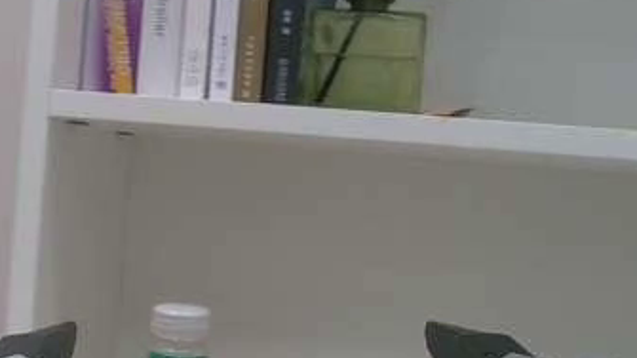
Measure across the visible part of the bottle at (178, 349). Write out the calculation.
True span: about 3.7 cm
Edge pixels: (152, 349), (207, 351)
Apparent span = sqrt((207 - 152)^2 + (351 - 349)^2) = 55 px
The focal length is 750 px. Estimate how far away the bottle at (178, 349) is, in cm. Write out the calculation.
Depth = focal length * true span / apparent span = 750 * 3.7 / 55 = 50.5 cm
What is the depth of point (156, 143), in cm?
72.6
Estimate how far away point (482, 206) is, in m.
0.69
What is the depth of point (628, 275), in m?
0.67
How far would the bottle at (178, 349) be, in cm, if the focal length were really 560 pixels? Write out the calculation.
Depth = focal length * true span / apparent span = 560 * 3.7 / 55 = 37.7 cm
